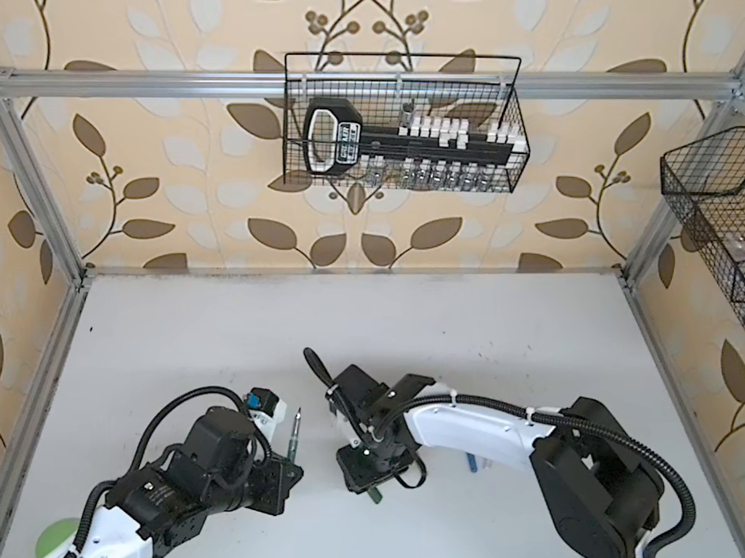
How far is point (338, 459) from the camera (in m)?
0.847
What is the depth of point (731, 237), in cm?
83.2
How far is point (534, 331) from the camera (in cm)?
113.0
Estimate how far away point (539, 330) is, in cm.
113.0
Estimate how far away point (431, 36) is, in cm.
88.5
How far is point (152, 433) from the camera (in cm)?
70.9
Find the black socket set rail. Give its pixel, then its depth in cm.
(412, 152), 85.8 cm
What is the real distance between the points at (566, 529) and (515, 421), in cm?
10.4
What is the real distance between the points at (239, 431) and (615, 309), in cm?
89.2
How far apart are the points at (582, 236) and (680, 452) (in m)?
0.456
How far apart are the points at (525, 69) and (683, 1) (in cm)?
22.3
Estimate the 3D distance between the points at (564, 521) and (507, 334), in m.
0.633
